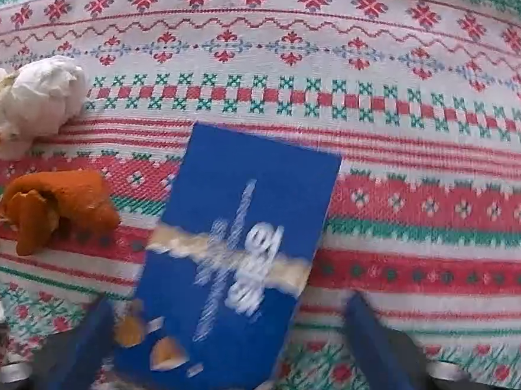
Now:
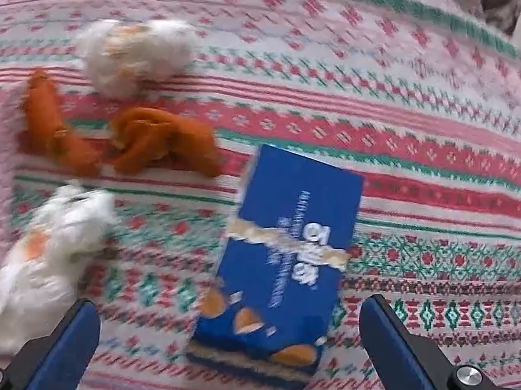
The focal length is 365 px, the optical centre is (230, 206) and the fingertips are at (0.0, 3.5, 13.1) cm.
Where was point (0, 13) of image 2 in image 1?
out of view
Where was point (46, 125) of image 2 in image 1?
out of view
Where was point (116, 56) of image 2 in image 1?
out of view
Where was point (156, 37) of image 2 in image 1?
[19, 89]
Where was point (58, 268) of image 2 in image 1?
out of view
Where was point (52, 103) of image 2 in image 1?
out of view
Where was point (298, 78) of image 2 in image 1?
[222, 106]
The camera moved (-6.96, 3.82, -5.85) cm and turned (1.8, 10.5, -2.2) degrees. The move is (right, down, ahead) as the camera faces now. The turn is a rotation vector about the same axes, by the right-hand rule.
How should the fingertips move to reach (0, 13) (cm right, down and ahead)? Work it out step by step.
Same point in image 1: out of view, so can't triangulate
Estimated depth: about 20.9 cm
Right of the camera: about -17.5 cm
Down from the camera: about -14.8 cm
From the fingertips = (right, down, depth) - fingertips = (-17.5, -14.8, 20.9) - (0.0, 3.5, 13.1) = (-17.5, -18.3, 7.8) cm
Between the fingers? no
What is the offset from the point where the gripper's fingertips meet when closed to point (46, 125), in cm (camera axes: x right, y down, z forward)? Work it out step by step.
Same point in image 1: out of view, so can't triangulate
Estimated depth: about 16.7 cm
Right of the camera: about -9.4 cm
Down from the camera: about -4.1 cm
From the fingertips = (right, down, depth) - fingertips = (-9.4, -4.1, 16.7) - (0.0, 3.5, 13.1) = (-9.4, -7.6, 3.6) cm
Between the fingers? no
